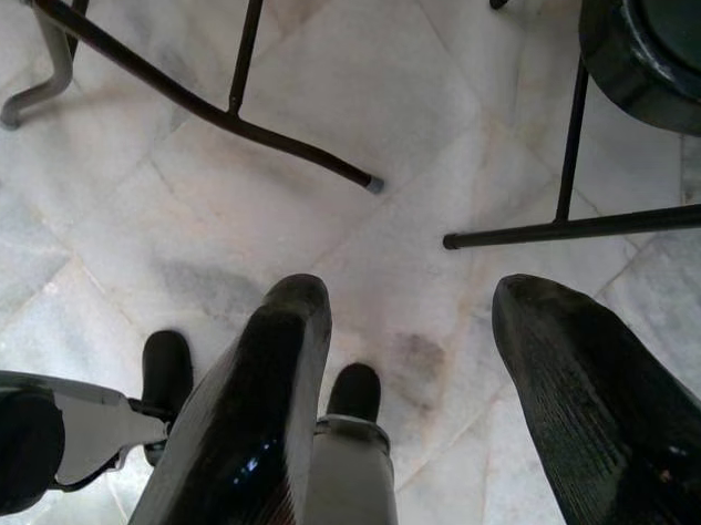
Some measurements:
Compute the depth of the surface at (367, 146) in camera coordinates.
(1) 1.387m (2) 0.715m

2

the depth at the surface at (591, 329)?
(1) 0.047m (2) 0.069m (3) 0.103m (4) 0.152m

2

Which of these is closer to the viewer: the surface at (22, 503) or the surface at (160, 258)?
(1) the surface at (22, 503) (2) the surface at (160, 258)

1

